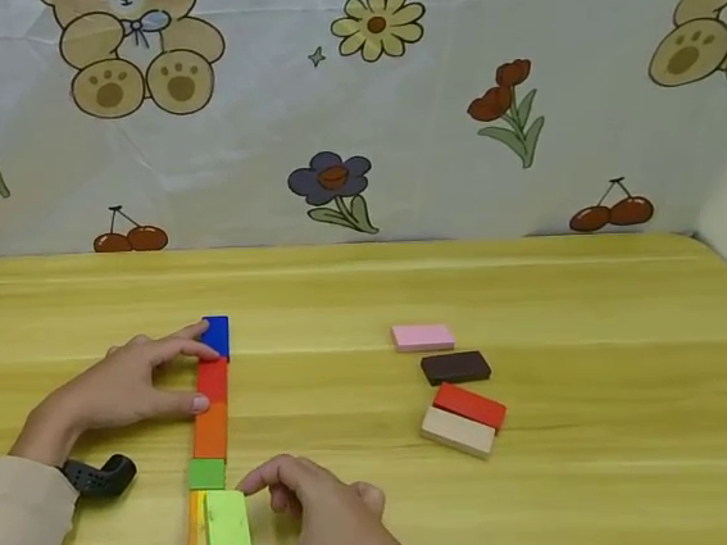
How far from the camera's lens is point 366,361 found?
65.7cm

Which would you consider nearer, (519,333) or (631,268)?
(519,333)

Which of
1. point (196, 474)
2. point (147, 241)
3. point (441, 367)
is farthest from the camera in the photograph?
point (147, 241)

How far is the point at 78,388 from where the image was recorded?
0.52 meters

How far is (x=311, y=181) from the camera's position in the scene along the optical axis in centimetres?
71.8

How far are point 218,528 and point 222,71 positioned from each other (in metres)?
0.47

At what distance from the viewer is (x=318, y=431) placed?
1.990 ft

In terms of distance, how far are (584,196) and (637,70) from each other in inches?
7.30

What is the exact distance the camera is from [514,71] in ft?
2.21

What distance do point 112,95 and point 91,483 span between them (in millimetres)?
419

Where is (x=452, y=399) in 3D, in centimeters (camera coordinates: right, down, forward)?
(7.7, 12.9, 62.1)

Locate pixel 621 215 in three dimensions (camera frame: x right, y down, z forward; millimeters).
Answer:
(321, -86, 868)

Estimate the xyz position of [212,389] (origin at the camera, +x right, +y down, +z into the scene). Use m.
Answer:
(-0.150, 0.130, 0.602)

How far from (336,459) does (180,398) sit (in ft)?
0.50

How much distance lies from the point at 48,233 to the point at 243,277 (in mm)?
261

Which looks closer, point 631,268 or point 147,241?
point 147,241

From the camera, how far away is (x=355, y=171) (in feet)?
2.36

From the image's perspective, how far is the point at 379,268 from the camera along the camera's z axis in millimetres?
774

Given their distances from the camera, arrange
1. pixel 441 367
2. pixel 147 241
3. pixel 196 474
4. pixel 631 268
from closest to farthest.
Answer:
pixel 196 474
pixel 441 367
pixel 147 241
pixel 631 268

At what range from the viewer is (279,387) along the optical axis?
63.3 centimetres

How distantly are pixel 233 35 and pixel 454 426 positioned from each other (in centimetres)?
46.9

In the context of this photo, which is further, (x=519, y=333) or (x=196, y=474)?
(x=519, y=333)

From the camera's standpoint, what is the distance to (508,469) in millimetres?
586
